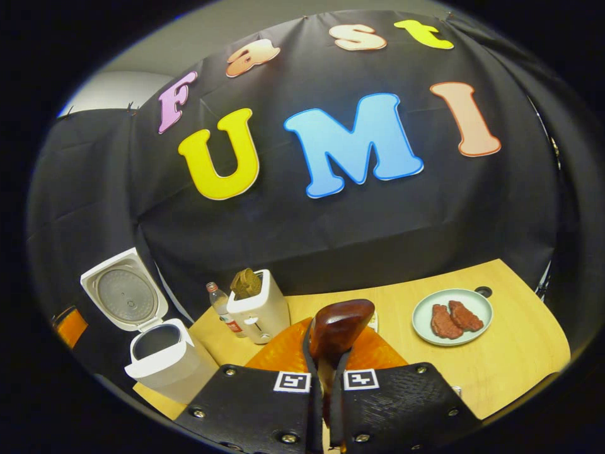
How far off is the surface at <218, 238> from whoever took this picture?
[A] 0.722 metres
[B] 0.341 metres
[A]
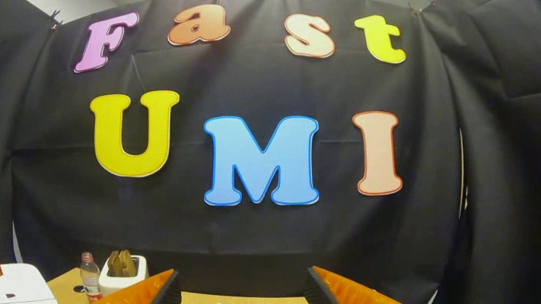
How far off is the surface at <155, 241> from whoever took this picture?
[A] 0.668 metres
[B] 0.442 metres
[A]
